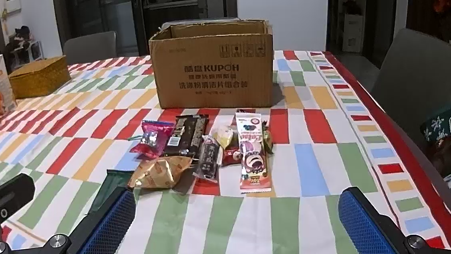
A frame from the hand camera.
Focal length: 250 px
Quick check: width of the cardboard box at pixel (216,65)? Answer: approximately 23.3 cm
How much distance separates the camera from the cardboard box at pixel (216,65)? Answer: approximately 45.6 cm
